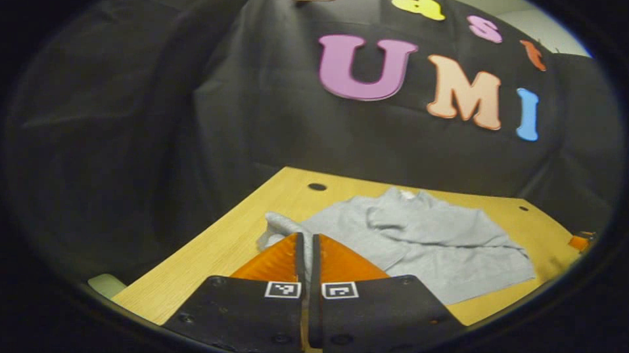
larger camera distance the spot at <241, 168> or the spot at <271, 266> ... the spot at <241, 168>
larger camera distance the spot at <270, 259> or the spot at <251, 248> ... the spot at <251, 248>
larger camera distance the spot at <332, 315> or the spot at <256, 106> ... the spot at <256, 106>
point-to-point distance the spot at <256, 106>–the spot at <270, 259> ... 67 cm
estimated depth of the spot at <231, 59> ... 59 cm
